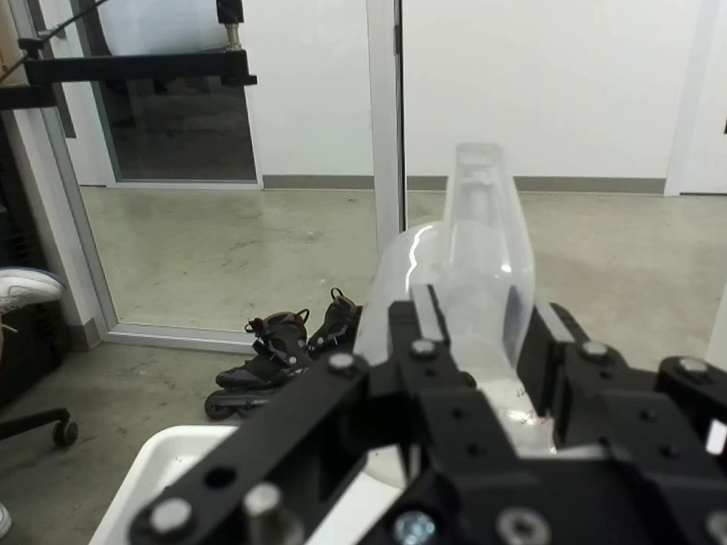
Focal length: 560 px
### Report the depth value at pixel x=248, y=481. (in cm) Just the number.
8.8

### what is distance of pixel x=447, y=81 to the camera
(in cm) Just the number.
308.2

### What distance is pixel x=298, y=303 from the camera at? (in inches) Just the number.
90.4

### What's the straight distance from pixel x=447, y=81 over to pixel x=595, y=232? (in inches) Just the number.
45.3

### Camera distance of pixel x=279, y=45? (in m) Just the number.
2.979

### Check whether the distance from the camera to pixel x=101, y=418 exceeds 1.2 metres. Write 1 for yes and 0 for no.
1

